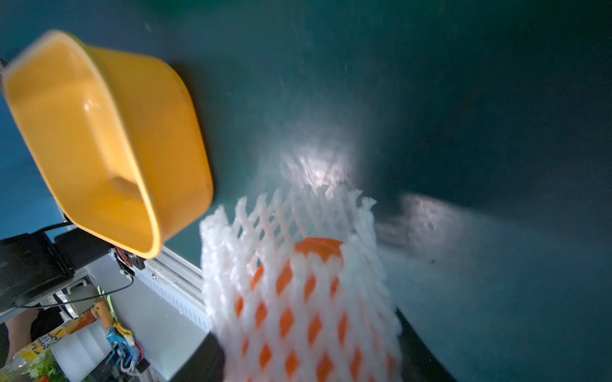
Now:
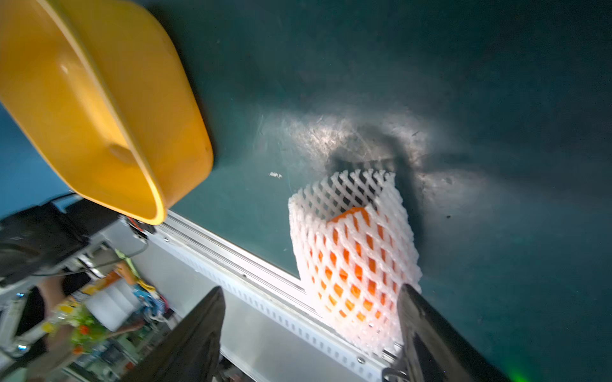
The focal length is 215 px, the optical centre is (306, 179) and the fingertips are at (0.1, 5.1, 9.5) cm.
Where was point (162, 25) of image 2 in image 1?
[181, 78]
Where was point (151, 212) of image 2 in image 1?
[146, 245]
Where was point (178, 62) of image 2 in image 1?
[192, 109]
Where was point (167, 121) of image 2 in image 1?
[174, 159]
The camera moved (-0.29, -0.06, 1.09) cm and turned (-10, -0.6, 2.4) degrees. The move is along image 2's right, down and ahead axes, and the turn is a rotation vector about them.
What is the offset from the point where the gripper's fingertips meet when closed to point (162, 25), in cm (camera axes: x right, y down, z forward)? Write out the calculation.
In image 1: (181, 78)
Lens distortion: small, but non-square pixels can throw off triangulation
Depth ≈ 16.5 cm
Right of the camera ≈ -11.1 cm
Down from the camera ≈ -11.0 cm
Offset = (right, down, depth) - fingertips = (-11.1, -11.0, 16.5) - (0.1, 5.1, 9.5) = (-11.2, -16.1, 7.0) cm
Is that point where the fingertips would close? no
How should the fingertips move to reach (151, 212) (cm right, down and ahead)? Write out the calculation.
In image 1: (146, 245)
Lens distortion: small
With the camera's turn undone = (146, 245) rotated by (10, 0.6, -2.4) degrees = (158, 212)
Shift in x = 158 - 151 = 7 px, too small to triangulate
Depth ≈ 19.1 cm
Right of the camera = (x - centre x) · depth / focal length = (151 - 306) · 19.1 / 215 = -13.8 cm
Down from the camera = (y - centre y) · depth / focal length = (212 - 179) · 19.1 / 215 = 2.9 cm
Offset = (right, down, depth) - fingertips = (-13.8, 2.9, 19.1) - (0.1, 5.1, 9.5) = (-13.9, -2.2, 9.6) cm
Is that point where the fingertips would close? no
